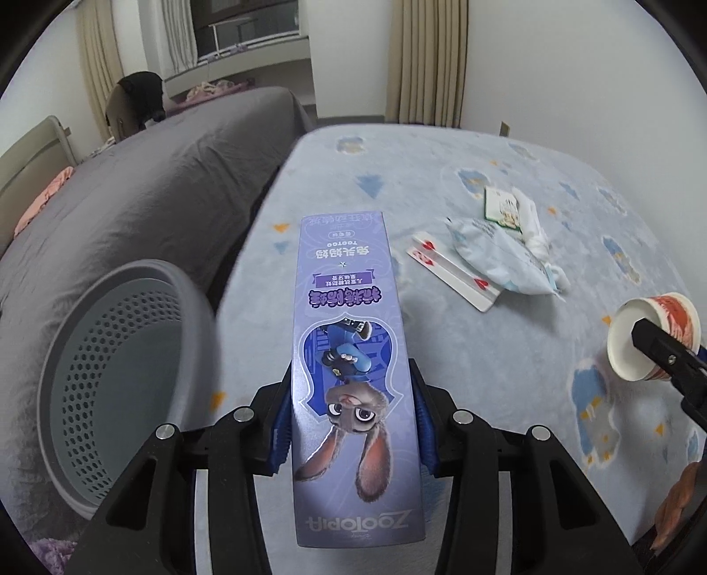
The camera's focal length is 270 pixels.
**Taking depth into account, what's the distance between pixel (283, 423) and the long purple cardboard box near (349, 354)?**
about 0.035 metres

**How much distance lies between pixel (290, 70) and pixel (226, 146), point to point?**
about 1.998 metres

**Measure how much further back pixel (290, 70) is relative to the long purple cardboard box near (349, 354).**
about 1.629 metres

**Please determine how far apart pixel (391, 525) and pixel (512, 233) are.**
about 0.234 metres

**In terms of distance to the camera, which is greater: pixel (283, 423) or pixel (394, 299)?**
pixel (394, 299)

